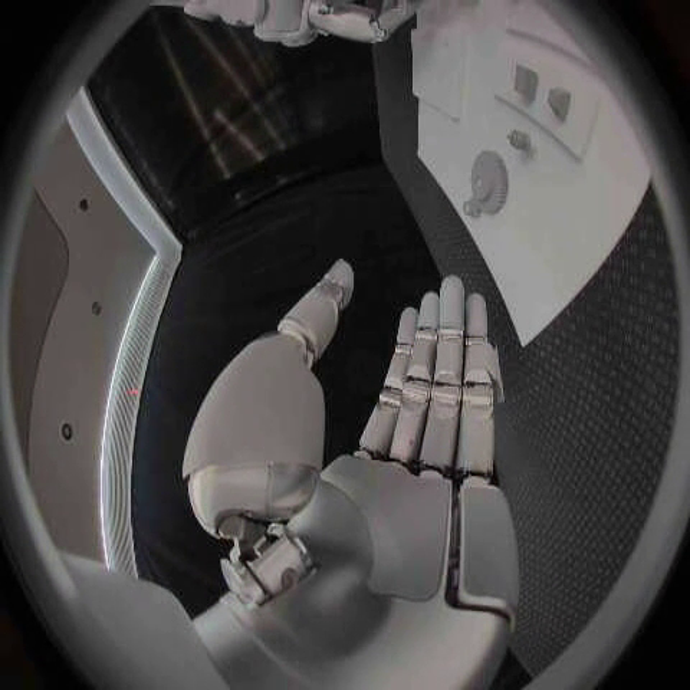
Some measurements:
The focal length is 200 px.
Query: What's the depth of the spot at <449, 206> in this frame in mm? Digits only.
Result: 282
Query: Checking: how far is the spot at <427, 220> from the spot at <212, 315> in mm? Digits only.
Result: 1227
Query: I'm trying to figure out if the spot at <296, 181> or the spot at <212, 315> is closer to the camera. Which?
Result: spot at <212, 315>
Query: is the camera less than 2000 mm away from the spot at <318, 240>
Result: yes
